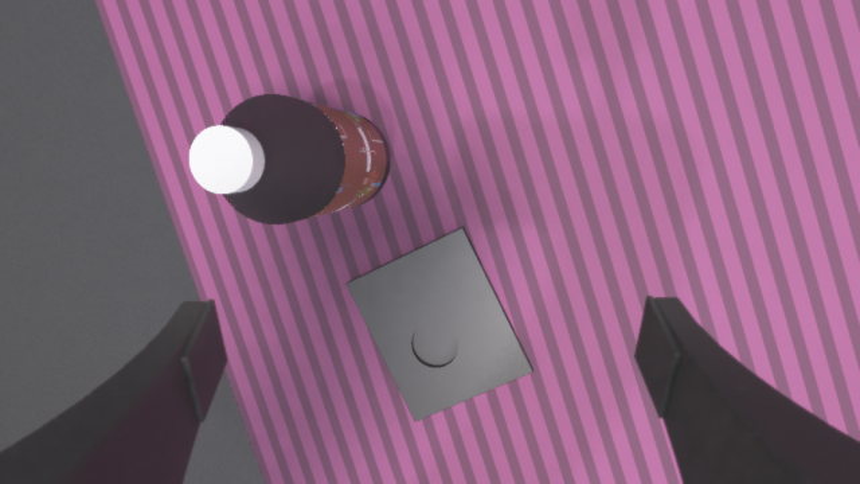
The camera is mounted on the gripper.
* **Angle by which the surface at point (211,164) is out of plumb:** 90°
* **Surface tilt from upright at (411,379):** 90°
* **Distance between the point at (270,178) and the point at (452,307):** 8 inches
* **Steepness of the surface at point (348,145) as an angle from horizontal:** 90°
